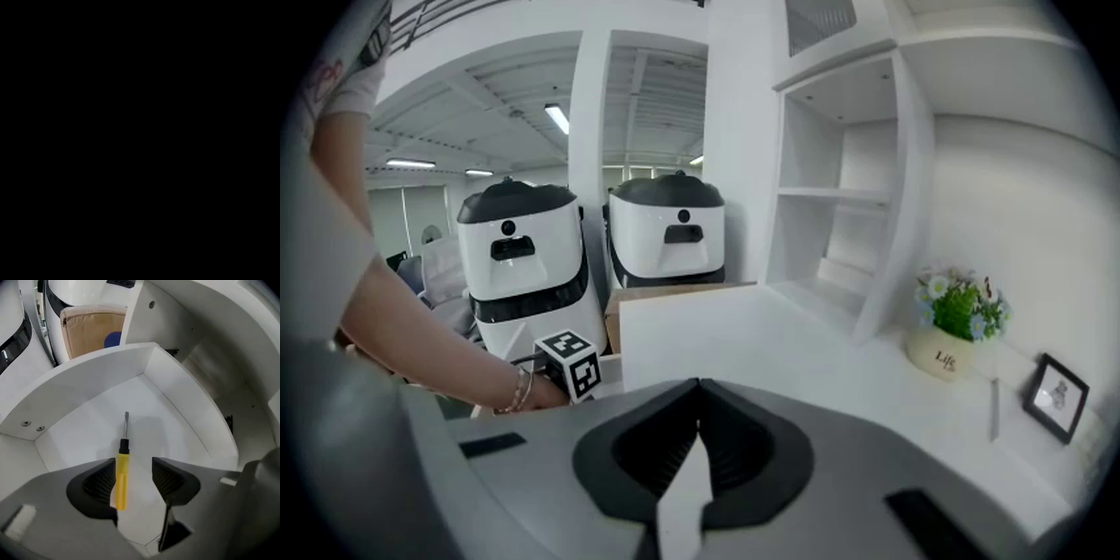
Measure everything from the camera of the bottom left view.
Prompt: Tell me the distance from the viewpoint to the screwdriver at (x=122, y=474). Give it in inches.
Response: 4 inches

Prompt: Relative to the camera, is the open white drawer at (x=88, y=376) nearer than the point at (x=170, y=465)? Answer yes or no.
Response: no

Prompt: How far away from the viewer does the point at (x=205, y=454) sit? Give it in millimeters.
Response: 180 millimeters

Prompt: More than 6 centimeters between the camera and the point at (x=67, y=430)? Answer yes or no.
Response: yes

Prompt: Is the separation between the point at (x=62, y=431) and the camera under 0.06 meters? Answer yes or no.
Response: no

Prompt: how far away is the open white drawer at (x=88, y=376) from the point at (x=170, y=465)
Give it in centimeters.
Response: 15 centimeters

